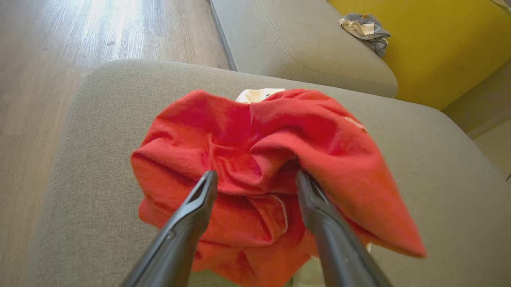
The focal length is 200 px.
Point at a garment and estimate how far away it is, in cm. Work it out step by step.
Pixel: (361, 25)
Endpoints: (347, 14), (387, 44)
Size in pixels = sqrt((387 - 347)^2 + (44 - 14)^2) = 50 px
True size: about 18.1 cm
Depth = focal length * true size / size in pixels = 200 * 18.1 / 50 = 72.4 cm
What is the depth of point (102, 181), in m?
0.186
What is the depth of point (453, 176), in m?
0.390
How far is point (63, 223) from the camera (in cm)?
16.5
